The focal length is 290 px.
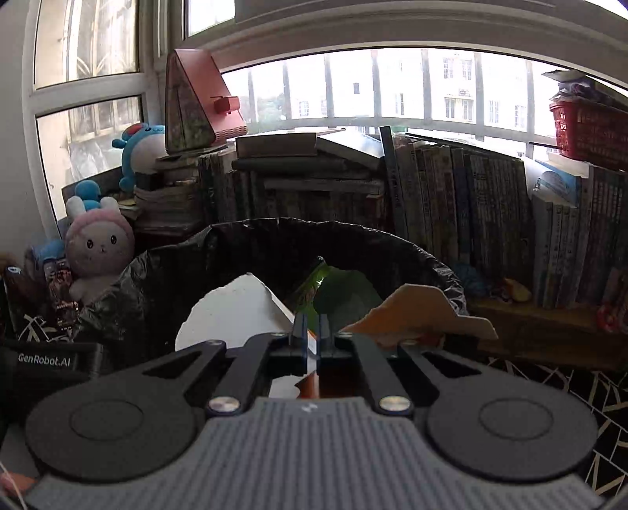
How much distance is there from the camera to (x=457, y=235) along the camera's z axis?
0.417m

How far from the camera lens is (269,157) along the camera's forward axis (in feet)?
1.573

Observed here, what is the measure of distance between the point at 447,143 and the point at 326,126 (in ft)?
1.194

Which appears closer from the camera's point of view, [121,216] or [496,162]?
[496,162]

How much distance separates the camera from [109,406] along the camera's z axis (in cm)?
4.7

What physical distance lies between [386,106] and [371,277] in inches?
19.26

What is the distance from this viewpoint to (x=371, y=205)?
1.352 feet

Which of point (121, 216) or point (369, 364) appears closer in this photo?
point (369, 364)

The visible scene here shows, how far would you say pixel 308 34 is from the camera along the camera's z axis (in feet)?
1.611

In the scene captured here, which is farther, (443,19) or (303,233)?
(443,19)

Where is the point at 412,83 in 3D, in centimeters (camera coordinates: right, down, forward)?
(22.4, -36.3, 53.9)

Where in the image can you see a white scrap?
[232,314]

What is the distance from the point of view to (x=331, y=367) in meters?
0.087

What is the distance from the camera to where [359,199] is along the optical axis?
42.6 cm

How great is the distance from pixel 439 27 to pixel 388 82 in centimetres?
19.7

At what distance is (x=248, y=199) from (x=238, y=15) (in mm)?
455

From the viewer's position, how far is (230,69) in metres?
0.623

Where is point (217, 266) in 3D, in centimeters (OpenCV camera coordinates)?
(-9.6, 1.9, 29.3)
